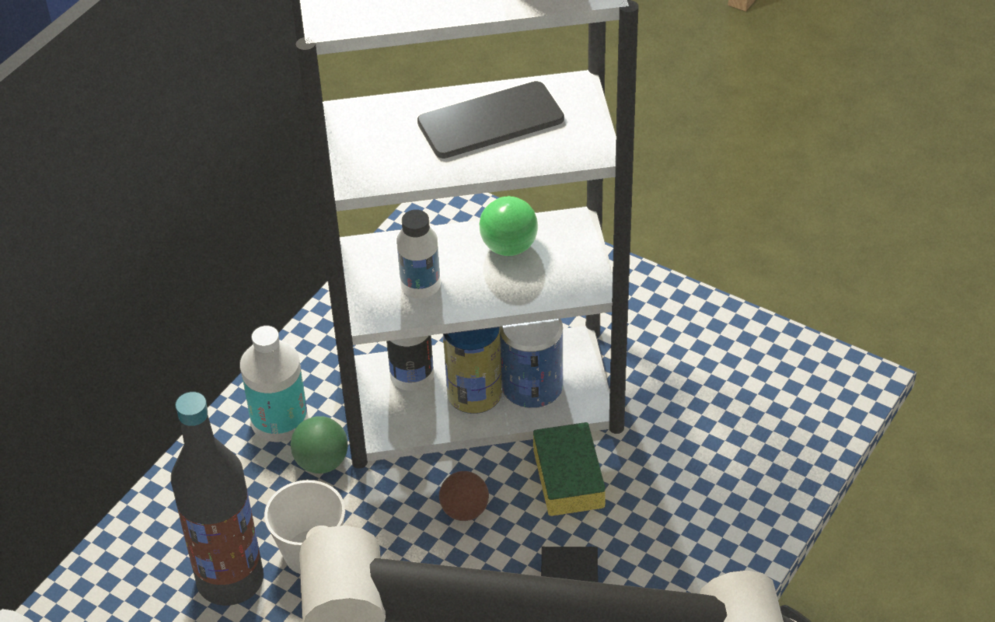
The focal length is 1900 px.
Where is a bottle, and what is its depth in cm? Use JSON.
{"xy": [273, 386], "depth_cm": 218.2}
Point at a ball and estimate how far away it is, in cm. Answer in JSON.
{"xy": [319, 445], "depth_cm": 217.5}
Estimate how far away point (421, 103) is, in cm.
202.1
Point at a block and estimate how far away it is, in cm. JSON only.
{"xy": [570, 563], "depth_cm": 209.4}
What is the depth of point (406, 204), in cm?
252.7
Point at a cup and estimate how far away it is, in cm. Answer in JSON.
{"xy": [301, 515], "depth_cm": 214.5}
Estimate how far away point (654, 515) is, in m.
2.17
